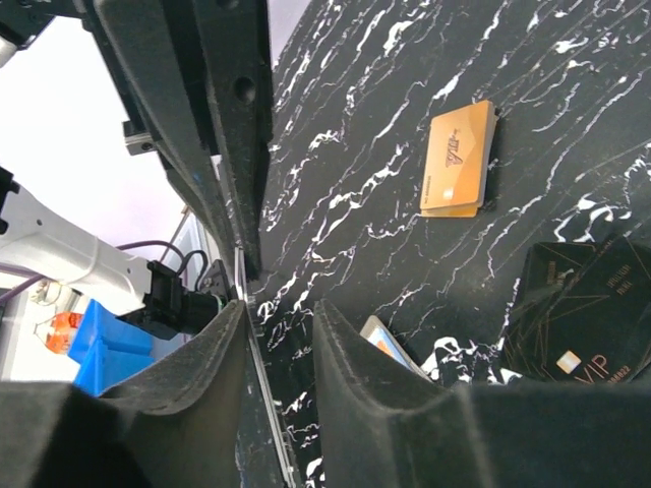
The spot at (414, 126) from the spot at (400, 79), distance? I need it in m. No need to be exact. It comes to 0.07m.
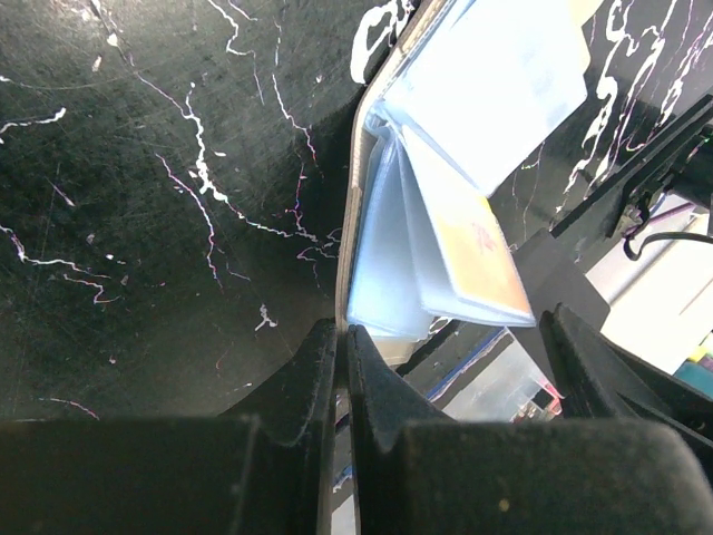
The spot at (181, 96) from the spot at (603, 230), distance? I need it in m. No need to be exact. It comes to 0.42m.
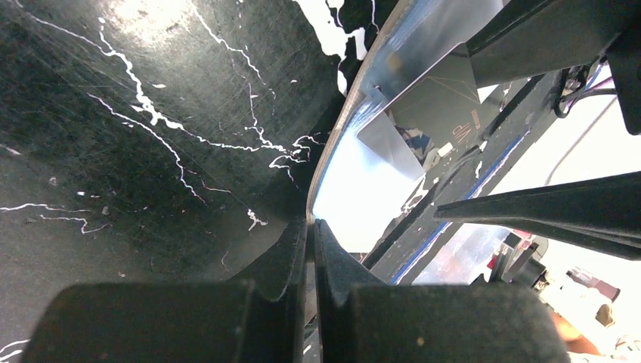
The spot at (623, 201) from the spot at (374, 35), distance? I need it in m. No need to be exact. It comes to 0.10m.
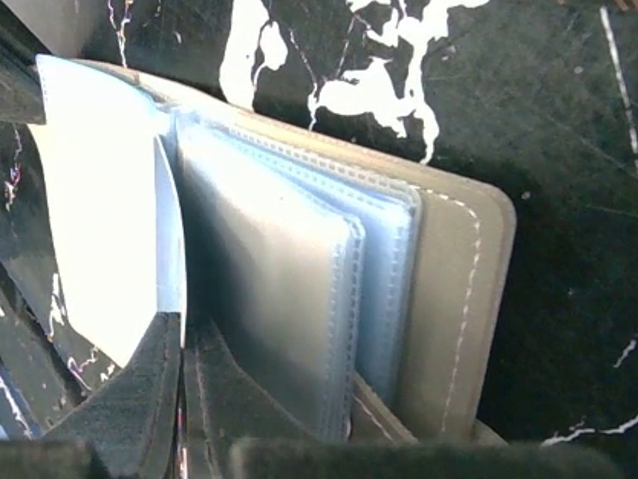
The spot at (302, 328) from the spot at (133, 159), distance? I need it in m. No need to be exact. It comes to 0.06m.
